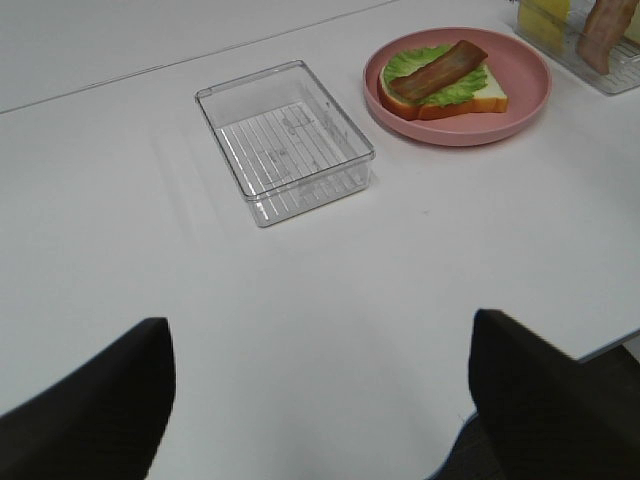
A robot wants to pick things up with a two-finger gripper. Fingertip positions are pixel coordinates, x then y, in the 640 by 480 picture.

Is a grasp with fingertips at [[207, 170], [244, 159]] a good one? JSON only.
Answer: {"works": true}

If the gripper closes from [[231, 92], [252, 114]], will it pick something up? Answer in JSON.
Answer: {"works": true}

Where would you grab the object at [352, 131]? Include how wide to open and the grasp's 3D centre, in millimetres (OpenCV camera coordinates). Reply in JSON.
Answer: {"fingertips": [[309, 125], [353, 115]], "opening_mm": 50, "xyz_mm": [15, -109, 548]}

